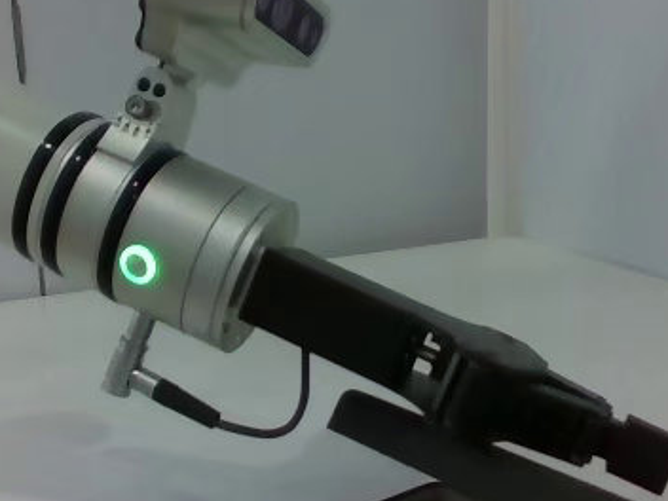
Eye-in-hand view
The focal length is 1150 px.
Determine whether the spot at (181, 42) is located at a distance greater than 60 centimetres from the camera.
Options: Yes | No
No
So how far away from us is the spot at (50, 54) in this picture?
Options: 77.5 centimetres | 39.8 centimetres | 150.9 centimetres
77.5 centimetres
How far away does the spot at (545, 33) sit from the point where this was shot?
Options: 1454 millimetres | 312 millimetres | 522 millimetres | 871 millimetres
871 millimetres
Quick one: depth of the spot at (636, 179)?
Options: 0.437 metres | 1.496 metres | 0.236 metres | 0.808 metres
0.808 metres
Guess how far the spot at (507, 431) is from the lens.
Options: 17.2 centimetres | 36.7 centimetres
36.7 centimetres
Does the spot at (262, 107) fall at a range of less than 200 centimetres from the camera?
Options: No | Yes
Yes
